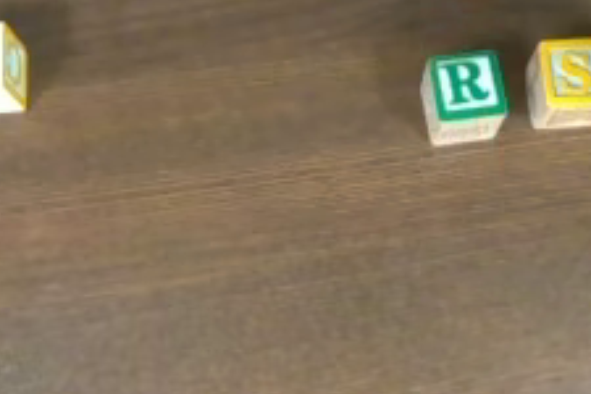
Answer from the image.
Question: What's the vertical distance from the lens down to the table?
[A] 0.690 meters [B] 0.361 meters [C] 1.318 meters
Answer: B

